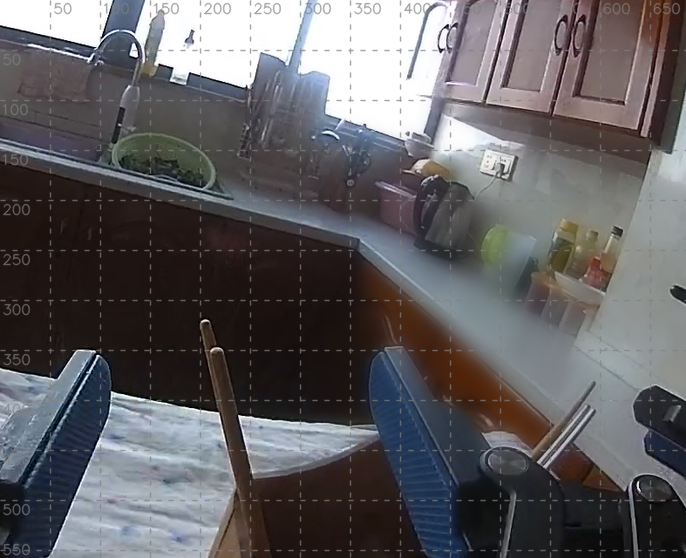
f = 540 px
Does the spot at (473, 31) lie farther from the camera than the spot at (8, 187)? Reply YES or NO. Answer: YES.
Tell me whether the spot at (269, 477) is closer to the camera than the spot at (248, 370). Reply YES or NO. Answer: YES.
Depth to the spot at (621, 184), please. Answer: About 4.3 ft.
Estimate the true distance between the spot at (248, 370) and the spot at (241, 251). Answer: About 1.1 ft.
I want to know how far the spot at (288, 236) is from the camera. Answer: About 4.5 ft.
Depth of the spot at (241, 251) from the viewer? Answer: About 4.4 ft.
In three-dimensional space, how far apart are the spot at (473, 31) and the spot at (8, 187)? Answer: About 4.7 ft.
